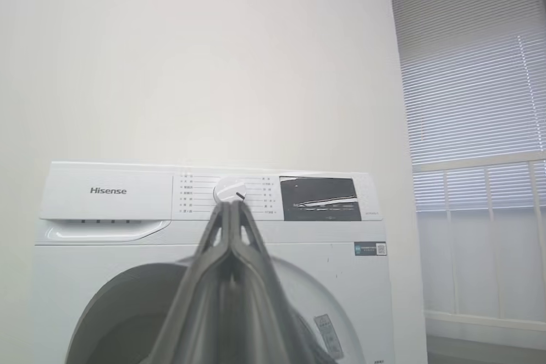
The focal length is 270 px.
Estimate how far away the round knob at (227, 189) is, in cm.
48.1
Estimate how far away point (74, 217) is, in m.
0.407
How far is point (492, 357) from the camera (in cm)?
136.1
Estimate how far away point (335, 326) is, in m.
0.483
